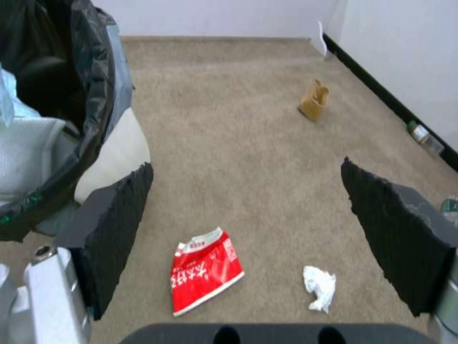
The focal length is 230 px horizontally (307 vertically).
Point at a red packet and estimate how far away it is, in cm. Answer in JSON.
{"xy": [205, 271], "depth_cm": 49.6}
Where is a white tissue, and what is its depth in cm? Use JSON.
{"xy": [319, 286], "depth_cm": 54.0}
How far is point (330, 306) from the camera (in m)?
0.555
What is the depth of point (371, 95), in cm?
132.3
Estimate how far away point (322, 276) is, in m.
0.553
